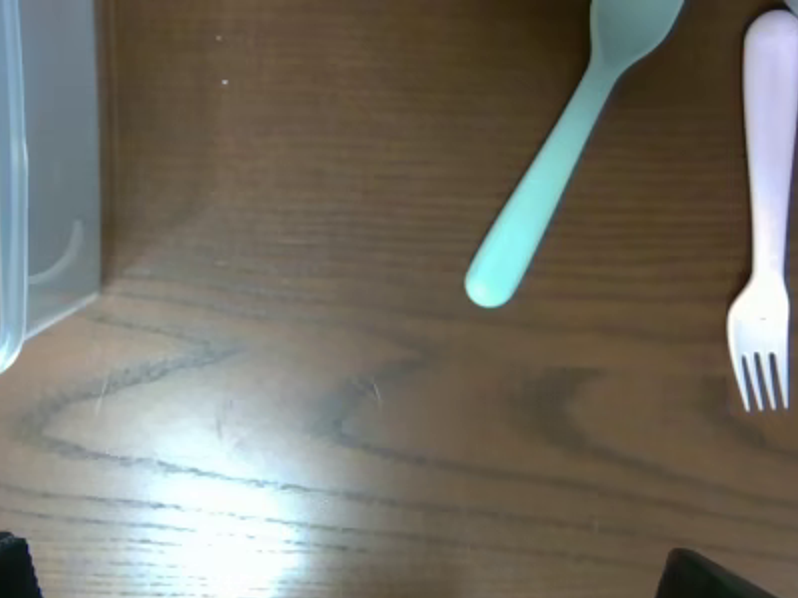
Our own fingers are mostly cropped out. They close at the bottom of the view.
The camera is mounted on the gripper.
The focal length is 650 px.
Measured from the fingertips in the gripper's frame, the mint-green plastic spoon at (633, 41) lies 11 cm right, 8 cm up and 21 cm forward.
